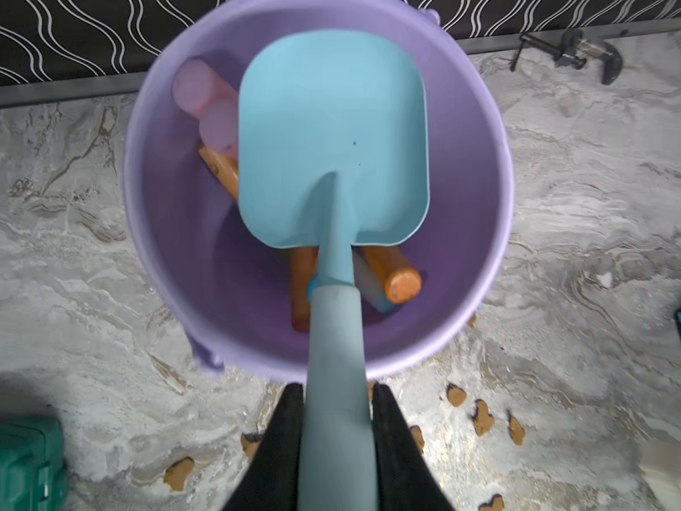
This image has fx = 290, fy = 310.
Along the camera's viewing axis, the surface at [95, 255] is 298mm out.
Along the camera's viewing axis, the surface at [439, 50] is 165mm out.
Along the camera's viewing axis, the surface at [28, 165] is 298mm out.
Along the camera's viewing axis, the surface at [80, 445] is 282mm out.
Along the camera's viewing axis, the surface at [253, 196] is 114mm out.
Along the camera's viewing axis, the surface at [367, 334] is 172mm out.
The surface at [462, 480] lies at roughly 317mm from the camera.
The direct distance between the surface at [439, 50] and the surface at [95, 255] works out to 359mm.
